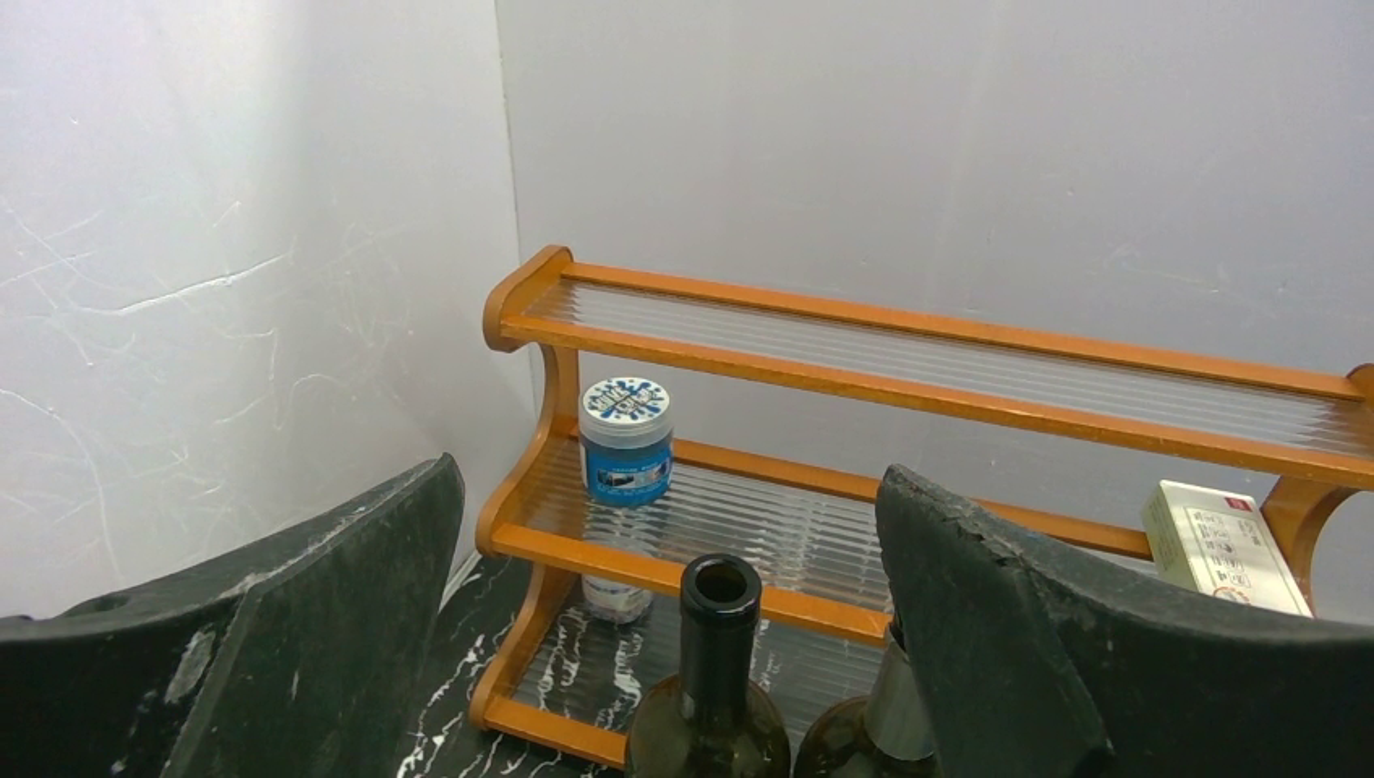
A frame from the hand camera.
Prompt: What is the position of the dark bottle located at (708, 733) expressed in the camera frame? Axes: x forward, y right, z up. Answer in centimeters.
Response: (27.8, 1.4, -13.5)

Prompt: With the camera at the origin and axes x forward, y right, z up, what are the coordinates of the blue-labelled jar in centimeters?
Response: (45.1, -3.3, -1.6)

